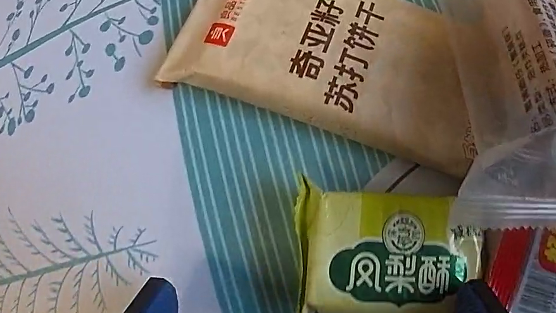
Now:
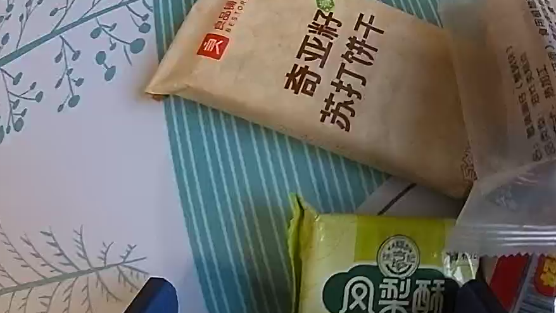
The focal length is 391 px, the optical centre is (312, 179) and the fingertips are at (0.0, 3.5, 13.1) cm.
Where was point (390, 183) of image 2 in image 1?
[394, 164]
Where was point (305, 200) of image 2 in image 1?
[311, 180]
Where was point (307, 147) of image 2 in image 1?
[312, 129]
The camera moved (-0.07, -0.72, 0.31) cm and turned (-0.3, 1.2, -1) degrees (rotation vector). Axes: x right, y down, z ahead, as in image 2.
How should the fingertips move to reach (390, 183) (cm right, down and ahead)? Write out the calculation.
Same point in image 1: (394, 164)
Lens distortion: small
Corrected for the turn = (394, 164) rotated by (0.3, -1.2, 1) degrees = (386, 163)
Parallax in y = 163 - 183 = -20 px
Pixels from centre = 163 - 179 = -16 px
Depth = (focal length · move down - pixels from centre · move ahead) / parallax = (391 · (-0.72) - (-16) · 0.31) / (-20) = (-281.52 - (-4.96)) / (-20) = -276.56 / (-20) = 13.8 cm
Right of the camera = (x - centre x) · depth / focal length = (390 - 312) · 13.8 / 391 = 2.8 cm
Down from the camera = (y - centre y) · depth / focal length = (183 - 179) · 13.8 / 391 = 0.1 cm
From the fingertips = (right, down, depth) - fingertips = (2.8, 0.1, 13.8) - (0.0, 3.5, 13.1) = (2.8, -3.4, 0.7) cm
Is that point where the fingertips would close? no
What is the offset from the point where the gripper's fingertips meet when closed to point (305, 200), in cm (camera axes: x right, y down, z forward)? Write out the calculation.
Same point in image 1: (311, 180)
Lens distortion: small
Corrected for the turn = (311, 180) rotated by (0.3, -1.2, 1) degrees = (303, 178)
Parallax in y = 178 - 200 = -22 px
Pixels from centre = 178 - 179 = -1 px
Depth = (focal length · move down - pixels from centre · move ahead) / parallax = (391 · (-0.72) - (-1) · 0.31) / (-22) = (-281.52 - (-0.31)) / (-22) = -281.21 / (-22) = 12.8 cm
Right of the camera = (x - centre x) · depth / focal length = (305 - 312) · 12.8 / 391 = -0.2 cm
Down from the camera = (y - centre y) · depth / focal length = (200 - 179) · 12.8 / 391 = 0.7 cm
From the fingertips = (right, down, depth) - fingertips = (-0.2, 0.7, 12.8) - (0.0, 3.5, 13.1) = (-0.2, -2.8, -0.3) cm
Is that point where the fingertips would close? no
